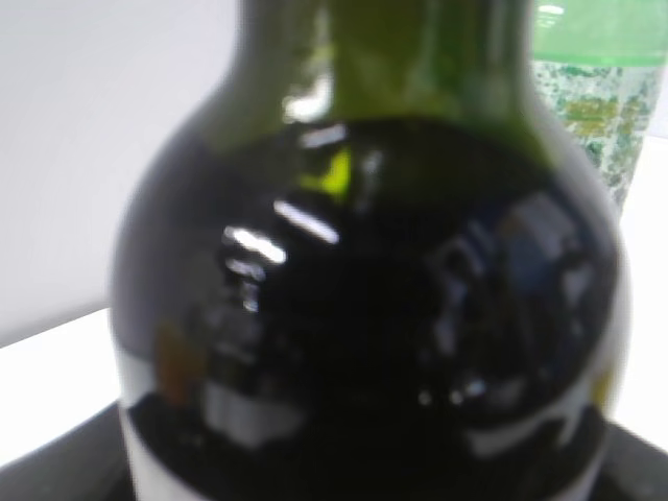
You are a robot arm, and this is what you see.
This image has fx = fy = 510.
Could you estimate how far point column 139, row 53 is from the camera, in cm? I'd say 24.2 cm.
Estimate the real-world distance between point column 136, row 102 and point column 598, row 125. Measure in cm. Looks like 19.8 cm.
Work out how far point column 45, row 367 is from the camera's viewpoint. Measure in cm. Estimated at 17.8 cm.
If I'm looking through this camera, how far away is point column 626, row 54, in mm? Around 149 mm.
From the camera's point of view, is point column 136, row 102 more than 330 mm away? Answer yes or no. No
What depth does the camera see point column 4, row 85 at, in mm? That's 205 mm.
